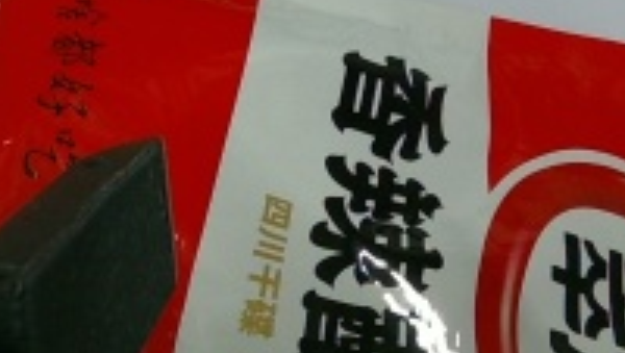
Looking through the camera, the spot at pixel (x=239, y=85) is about 138 millimetres away.
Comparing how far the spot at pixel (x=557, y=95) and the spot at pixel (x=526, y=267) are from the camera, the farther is the spot at pixel (x=557, y=95).
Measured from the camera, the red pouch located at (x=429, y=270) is 134 millimetres away.
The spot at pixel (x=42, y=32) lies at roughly 131 millimetres from the camera.
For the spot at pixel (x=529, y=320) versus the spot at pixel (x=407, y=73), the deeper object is the spot at pixel (x=407, y=73).
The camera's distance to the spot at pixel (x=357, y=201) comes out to 137 millimetres.
